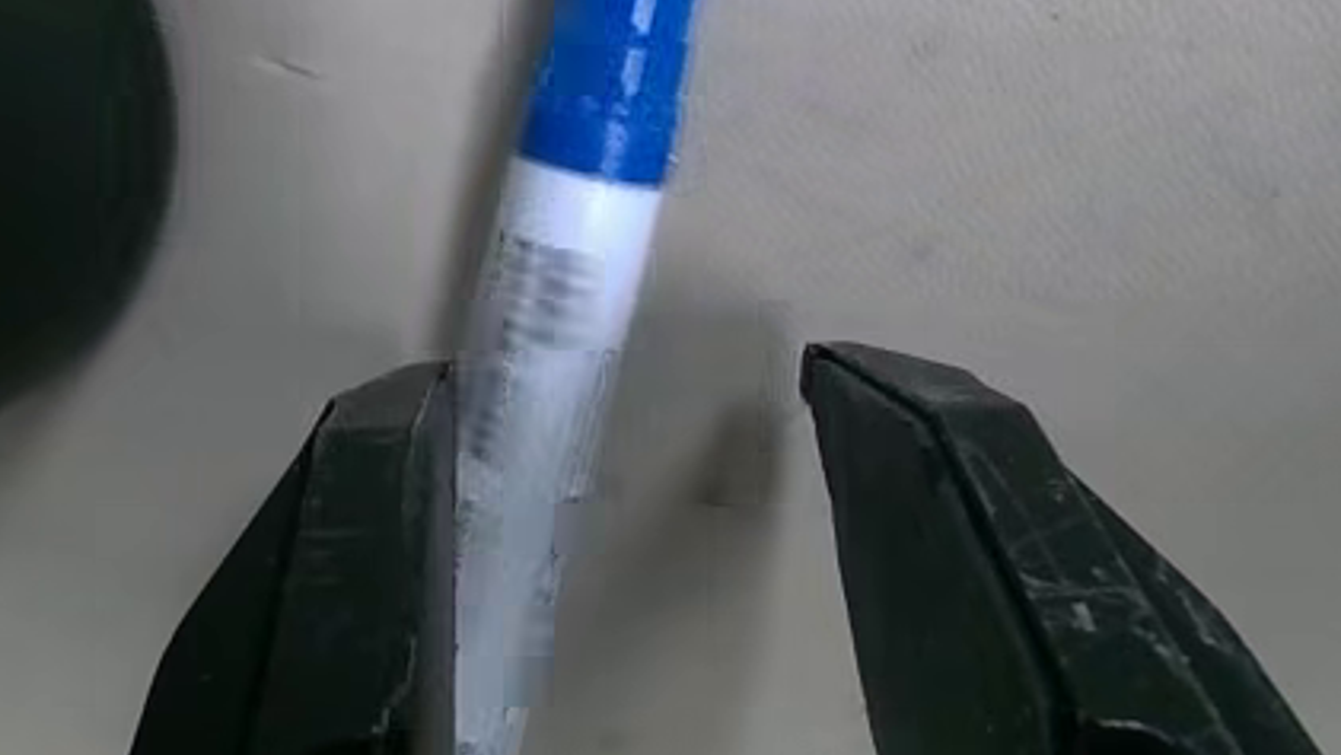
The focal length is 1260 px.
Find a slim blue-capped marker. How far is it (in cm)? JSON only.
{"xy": [578, 215], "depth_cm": 10.7}
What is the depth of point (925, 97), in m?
0.11
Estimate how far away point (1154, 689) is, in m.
0.06
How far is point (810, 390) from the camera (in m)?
0.11
